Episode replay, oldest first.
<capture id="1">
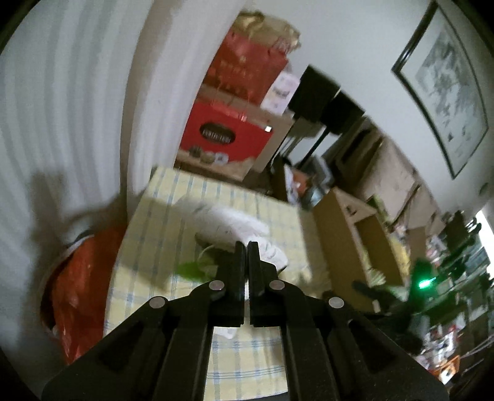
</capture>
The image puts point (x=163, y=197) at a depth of 31.3 centimetres.
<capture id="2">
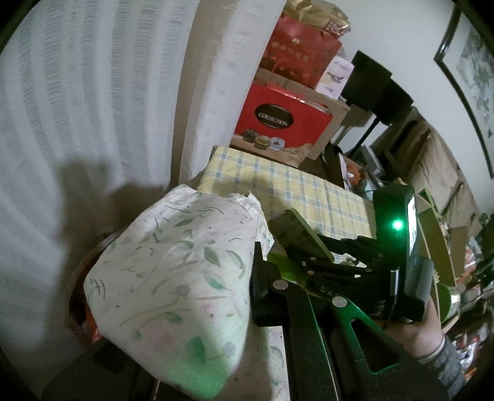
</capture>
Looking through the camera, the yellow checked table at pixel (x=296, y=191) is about 31.8 centimetres away.
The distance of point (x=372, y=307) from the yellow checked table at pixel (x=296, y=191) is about 23.2 centimetres.
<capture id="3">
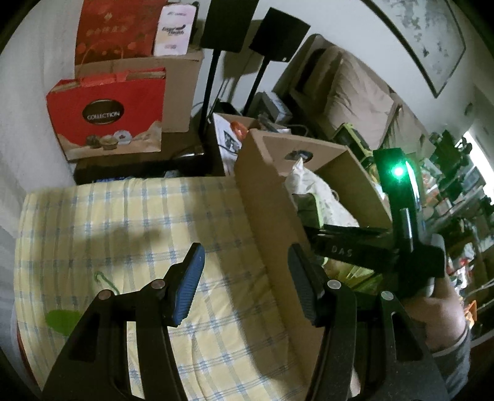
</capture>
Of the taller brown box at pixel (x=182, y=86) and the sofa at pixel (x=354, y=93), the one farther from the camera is the sofa.
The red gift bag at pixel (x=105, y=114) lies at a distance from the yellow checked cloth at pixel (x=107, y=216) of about 30.8 centimetres.
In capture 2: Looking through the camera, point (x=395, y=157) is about 86.2 centimetres away.
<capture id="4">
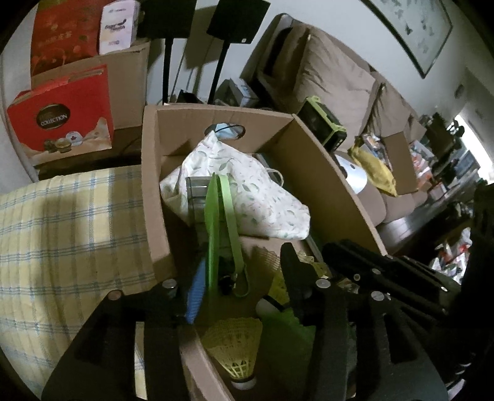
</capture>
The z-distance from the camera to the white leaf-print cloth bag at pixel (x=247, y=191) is 20.6 centimetres.
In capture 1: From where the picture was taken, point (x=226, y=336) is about 20.8 centimetres away.
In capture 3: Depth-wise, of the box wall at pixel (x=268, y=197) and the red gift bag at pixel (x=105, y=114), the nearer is the box wall.
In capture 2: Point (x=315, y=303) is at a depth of 7.5 centimetres.
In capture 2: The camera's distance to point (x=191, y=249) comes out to 9.8 centimetres.
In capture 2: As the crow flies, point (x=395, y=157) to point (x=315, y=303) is 120.7 centimetres.
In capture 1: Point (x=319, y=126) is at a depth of 104.2 centimetres.
